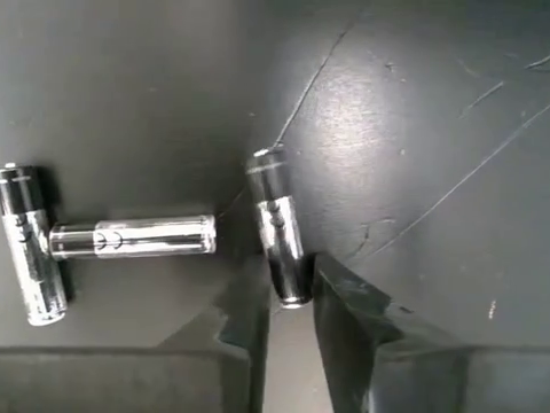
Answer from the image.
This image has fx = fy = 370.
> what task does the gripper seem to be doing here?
picking up a battery
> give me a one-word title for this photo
batteries
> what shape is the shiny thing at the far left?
a slim cylinder
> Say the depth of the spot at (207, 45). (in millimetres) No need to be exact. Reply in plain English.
Looking through the camera, the spot at (207, 45) is about 95 millimetres away.
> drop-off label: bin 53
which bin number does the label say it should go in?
the label says it should go in bin 53.
